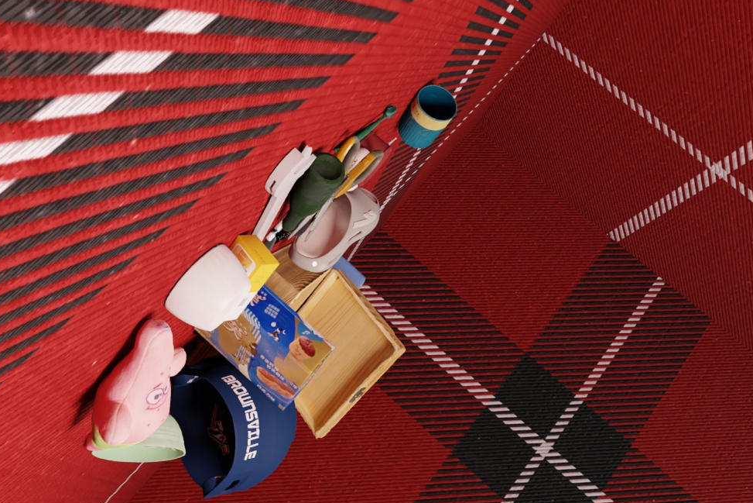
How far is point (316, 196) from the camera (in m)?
1.024
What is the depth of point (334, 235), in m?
1.304
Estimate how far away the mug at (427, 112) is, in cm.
140.5
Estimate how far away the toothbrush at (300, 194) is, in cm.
115.7
